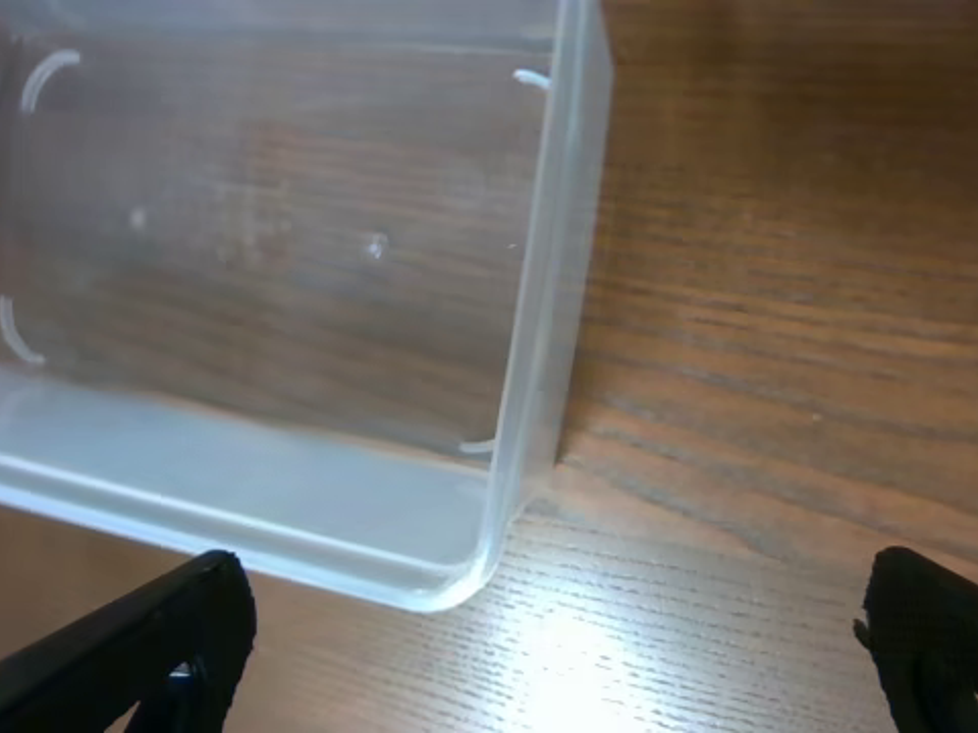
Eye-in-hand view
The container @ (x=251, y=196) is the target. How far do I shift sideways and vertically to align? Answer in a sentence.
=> Depth aside, aligning with the container needs a move of 128 mm left and 19 mm up.
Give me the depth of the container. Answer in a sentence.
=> From the viewpoint of this photo, the container is 283 mm away.
